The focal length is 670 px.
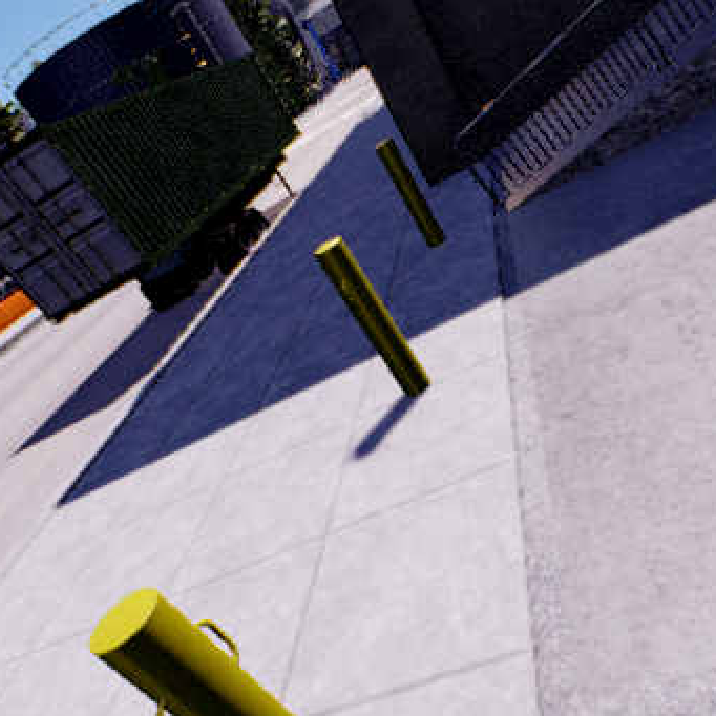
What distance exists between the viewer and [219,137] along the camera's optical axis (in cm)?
1629

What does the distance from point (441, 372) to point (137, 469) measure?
3.56m

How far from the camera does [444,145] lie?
398 inches

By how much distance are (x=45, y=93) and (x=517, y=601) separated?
6363 centimetres

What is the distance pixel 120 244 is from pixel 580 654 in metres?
10.8

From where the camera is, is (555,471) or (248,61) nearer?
(555,471)

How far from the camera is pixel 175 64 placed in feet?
187

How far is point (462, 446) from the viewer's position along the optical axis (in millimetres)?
3920

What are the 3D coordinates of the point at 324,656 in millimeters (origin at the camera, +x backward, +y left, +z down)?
(-3082, 148, 1413)

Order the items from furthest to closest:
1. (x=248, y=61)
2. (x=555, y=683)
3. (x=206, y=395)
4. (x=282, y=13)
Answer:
(x=282, y=13) → (x=248, y=61) → (x=206, y=395) → (x=555, y=683)

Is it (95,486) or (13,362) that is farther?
(13,362)

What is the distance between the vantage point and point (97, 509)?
21.6ft

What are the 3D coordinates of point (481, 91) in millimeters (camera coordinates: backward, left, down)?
(-10154, -1887, -3830)

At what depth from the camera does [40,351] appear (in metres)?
22.4

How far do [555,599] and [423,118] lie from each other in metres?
8.58

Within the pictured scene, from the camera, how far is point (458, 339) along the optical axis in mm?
5242

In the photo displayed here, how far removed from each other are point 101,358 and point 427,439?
12550 millimetres

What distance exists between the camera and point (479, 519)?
3260mm

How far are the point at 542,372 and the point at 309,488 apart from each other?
5.71ft

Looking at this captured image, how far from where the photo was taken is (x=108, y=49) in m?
55.7

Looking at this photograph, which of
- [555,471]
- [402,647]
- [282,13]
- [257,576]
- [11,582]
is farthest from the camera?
[282,13]

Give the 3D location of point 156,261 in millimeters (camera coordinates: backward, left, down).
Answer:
(-12003, 3201, -1497)

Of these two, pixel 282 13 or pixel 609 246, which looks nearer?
pixel 609 246
